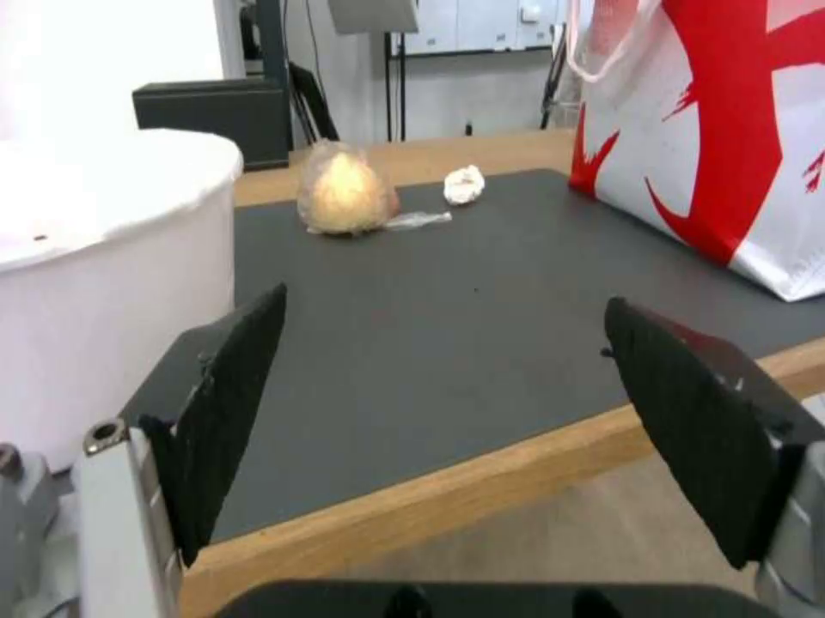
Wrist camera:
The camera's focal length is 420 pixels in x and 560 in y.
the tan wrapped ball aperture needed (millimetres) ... 99
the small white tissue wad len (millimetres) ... 52
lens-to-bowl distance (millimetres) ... 176
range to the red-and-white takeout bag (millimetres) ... 319
